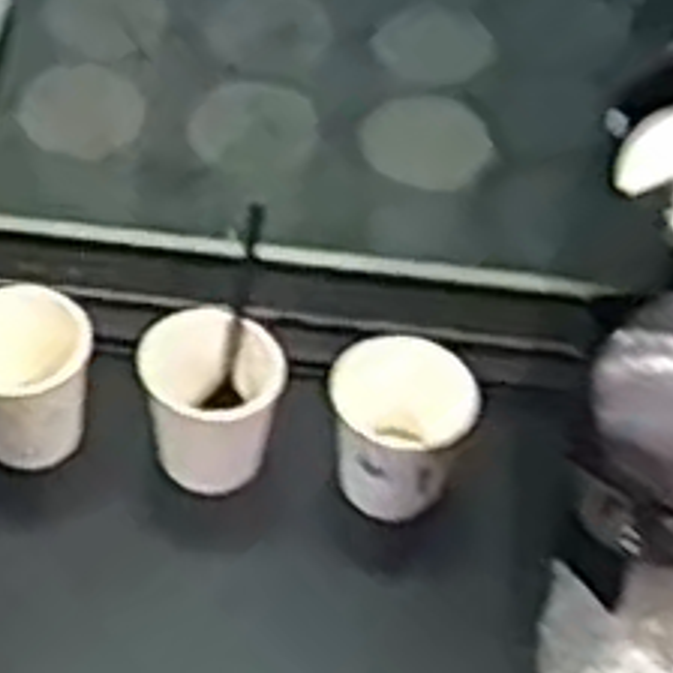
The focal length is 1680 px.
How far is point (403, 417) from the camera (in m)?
0.829
